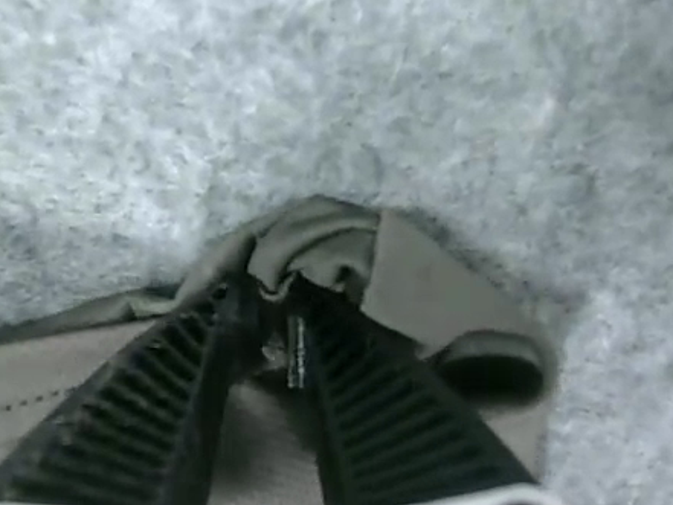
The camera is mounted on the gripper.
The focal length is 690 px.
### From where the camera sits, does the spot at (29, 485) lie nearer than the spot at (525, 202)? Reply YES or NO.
YES

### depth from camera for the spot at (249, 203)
11.8cm

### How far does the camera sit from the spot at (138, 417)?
9.7cm

